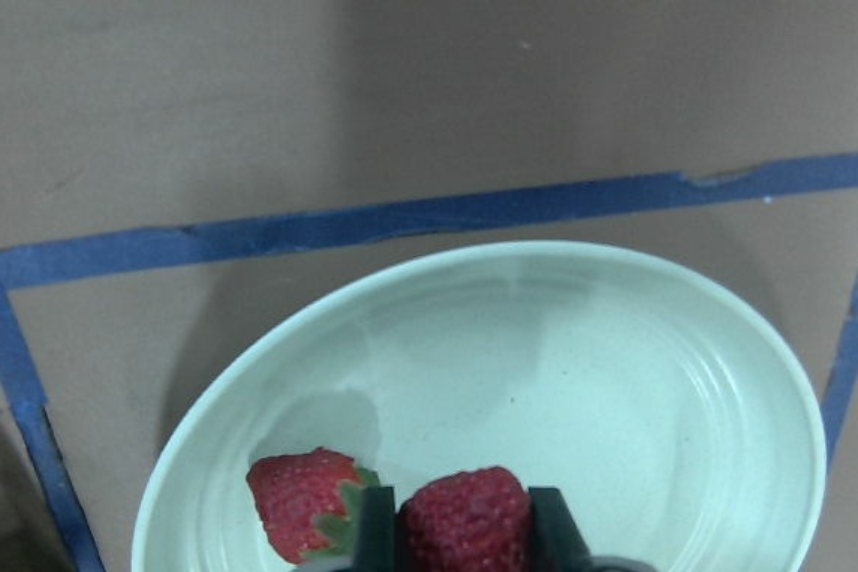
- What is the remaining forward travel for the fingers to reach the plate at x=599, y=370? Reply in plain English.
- About 1.6 inches along the axis.
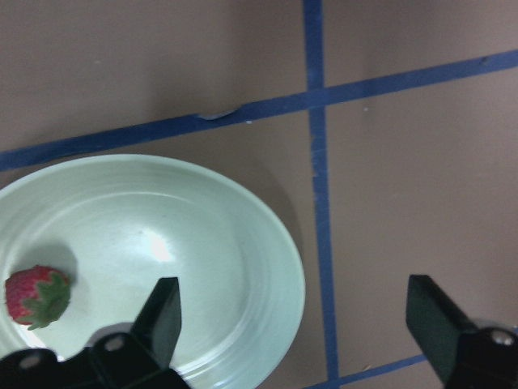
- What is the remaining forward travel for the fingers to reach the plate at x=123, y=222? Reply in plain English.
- About 1.9 inches along the axis.
